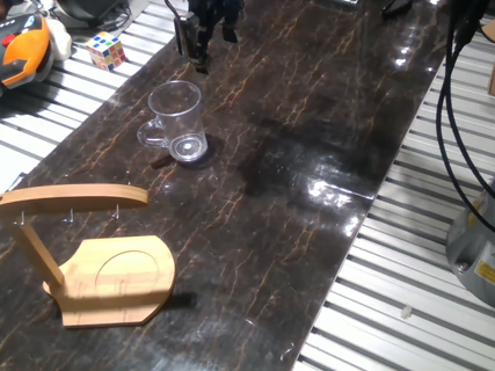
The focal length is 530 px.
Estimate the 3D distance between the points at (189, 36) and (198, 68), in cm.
7.0
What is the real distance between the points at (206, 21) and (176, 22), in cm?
4.9
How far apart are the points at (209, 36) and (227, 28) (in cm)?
8.9
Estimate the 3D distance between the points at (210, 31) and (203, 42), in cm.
1.8
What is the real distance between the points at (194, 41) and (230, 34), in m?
0.12
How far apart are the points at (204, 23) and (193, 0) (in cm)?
4.0
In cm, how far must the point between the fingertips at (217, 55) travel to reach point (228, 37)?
4.3
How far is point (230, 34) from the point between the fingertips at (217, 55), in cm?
4.4
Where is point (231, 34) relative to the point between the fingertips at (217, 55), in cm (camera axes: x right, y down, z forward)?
2.0, -3.6, 1.6
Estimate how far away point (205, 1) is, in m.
0.74
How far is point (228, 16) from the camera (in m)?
0.83
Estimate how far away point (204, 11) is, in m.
0.74
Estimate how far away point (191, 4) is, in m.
0.73
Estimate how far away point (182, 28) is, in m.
0.73
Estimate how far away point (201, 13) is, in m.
0.74
